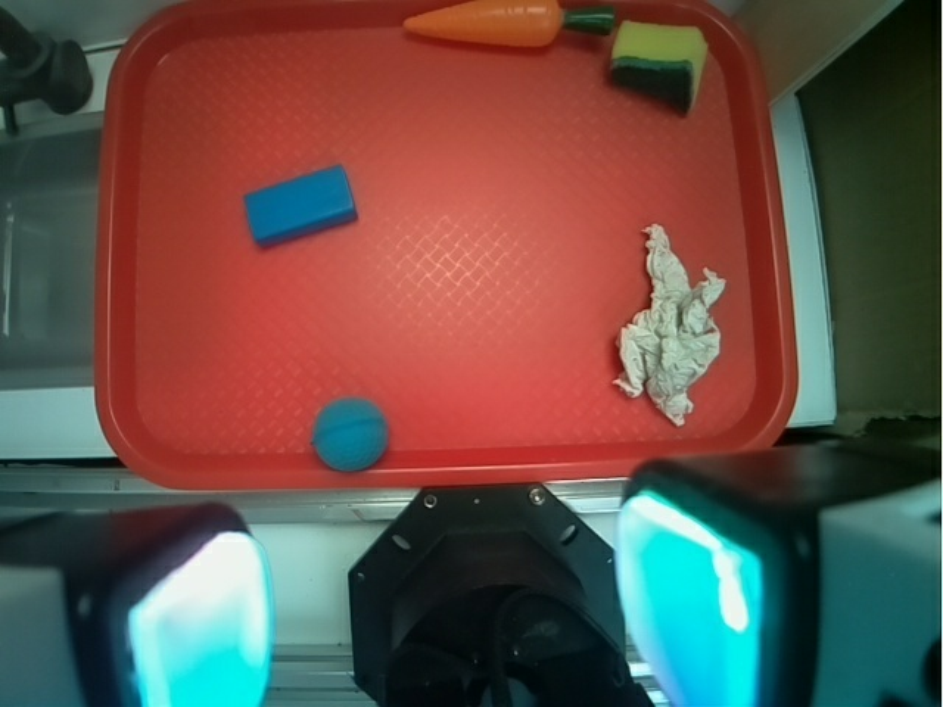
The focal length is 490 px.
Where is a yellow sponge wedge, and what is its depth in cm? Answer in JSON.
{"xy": [659, 62], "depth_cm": 29.4}
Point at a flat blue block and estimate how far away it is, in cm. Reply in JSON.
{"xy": [302, 203], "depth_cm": 29.2}
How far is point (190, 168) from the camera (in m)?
0.30
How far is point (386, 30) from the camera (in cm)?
30.9
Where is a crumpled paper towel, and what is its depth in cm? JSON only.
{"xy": [671, 332], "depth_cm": 27.8}
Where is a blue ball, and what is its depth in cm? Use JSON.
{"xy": [351, 433], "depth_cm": 26.5}
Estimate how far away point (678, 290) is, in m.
0.29
